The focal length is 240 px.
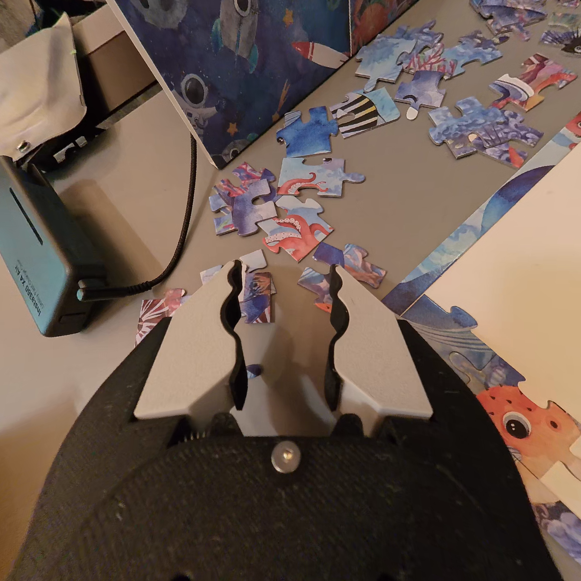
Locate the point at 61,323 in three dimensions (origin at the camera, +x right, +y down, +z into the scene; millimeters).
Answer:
(-144, 21, 153)

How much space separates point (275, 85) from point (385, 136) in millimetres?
90

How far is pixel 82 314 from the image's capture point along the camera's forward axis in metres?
0.159

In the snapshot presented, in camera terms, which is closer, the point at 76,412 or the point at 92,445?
the point at 92,445

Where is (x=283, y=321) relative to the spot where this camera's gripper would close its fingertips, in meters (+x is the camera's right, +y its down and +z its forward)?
(-0.005, 0.034, 0.003)

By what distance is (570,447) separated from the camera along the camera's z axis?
0.118m

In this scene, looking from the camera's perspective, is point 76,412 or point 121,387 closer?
point 121,387

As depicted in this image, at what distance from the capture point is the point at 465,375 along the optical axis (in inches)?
5.22

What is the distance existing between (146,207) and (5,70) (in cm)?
23.9

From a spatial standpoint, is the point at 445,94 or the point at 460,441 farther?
the point at 445,94

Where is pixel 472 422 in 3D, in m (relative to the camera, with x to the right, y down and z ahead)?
(0.045, 0.033, 0.060)

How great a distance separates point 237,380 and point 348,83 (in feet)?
0.806

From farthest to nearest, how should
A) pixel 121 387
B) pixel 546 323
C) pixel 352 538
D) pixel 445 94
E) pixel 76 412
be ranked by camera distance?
1. pixel 445 94
2. pixel 76 412
3. pixel 546 323
4. pixel 121 387
5. pixel 352 538

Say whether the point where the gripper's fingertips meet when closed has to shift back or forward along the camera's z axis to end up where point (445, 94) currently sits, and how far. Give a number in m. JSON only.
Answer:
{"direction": "forward", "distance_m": 0.035}

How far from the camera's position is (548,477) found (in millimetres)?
116

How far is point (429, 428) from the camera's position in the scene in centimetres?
5.9

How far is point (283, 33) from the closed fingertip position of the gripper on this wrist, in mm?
158

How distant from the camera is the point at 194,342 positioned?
0.082m

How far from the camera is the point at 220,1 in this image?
133mm

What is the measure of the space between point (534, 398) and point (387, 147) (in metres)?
0.179

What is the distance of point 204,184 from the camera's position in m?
0.193

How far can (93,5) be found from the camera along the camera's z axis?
136.2 centimetres

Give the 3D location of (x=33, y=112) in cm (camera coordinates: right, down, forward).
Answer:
(-22.4, -15.5, 21.2)

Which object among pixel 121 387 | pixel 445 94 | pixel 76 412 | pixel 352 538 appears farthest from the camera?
pixel 445 94

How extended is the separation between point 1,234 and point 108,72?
199 mm

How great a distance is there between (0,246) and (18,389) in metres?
0.102

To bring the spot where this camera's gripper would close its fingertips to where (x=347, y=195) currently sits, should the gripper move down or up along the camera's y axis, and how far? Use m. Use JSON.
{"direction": "up", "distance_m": 0.054}
